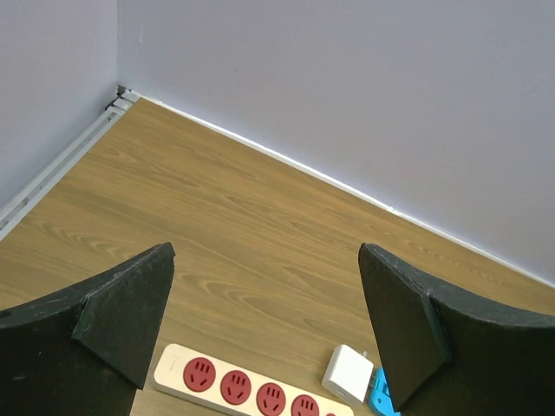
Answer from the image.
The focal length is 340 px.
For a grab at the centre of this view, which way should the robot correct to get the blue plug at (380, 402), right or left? right
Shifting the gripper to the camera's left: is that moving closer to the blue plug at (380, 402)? no
